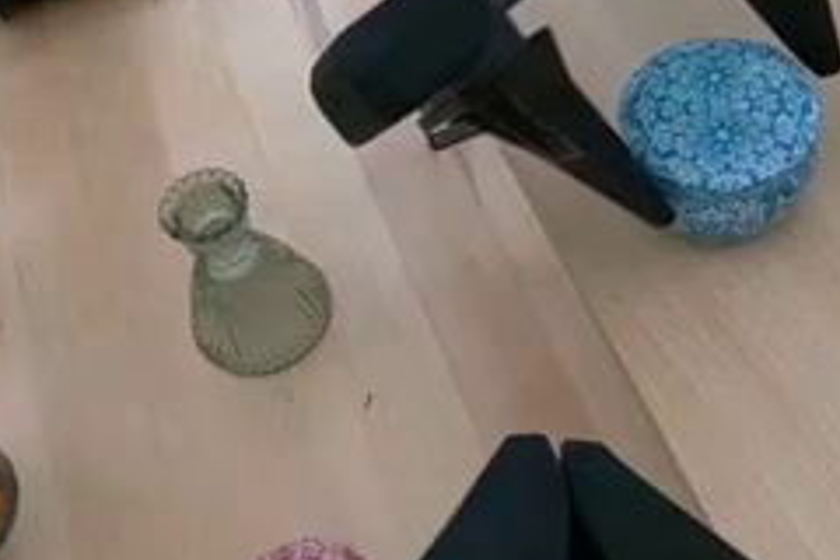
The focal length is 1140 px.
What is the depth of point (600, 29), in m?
0.43
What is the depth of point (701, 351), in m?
0.35
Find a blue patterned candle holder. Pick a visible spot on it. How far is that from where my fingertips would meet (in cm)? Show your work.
Where the fingertips would meet: at (565, 494), depth ≈ 10.9 cm
Blue patterned candle holder: at (722, 99), depth ≈ 34.9 cm
Forward = object depth - fingertip depth = 34.9 - 10.9 = 24.0 cm
Right of the fingertips ≈ 7.2 cm
Down from the fingertips ≈ -8.0 cm
Total distance = √(forward² + right² + down²) = √(24.0² + 7.2² + (-8.0)²) = 26.3 cm
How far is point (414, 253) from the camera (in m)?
0.56
